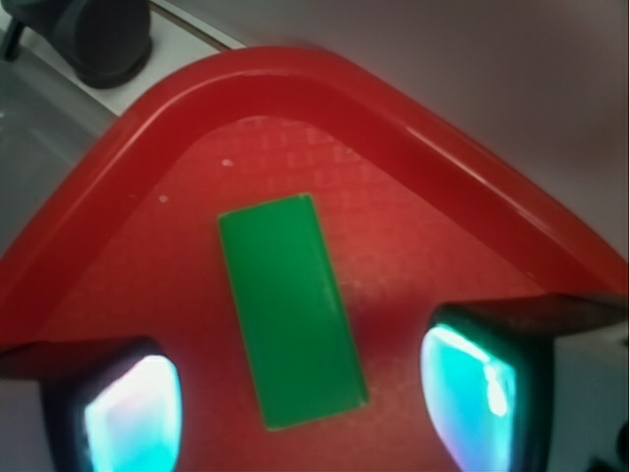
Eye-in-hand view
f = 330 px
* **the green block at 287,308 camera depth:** 8.8 centimeters
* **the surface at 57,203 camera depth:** 9.2 centimeters
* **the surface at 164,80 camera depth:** 9.8 centimeters
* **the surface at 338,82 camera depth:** 10.0 centimeters
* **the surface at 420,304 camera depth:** 10.2 centimeters
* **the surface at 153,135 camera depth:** 9.9 centimeters
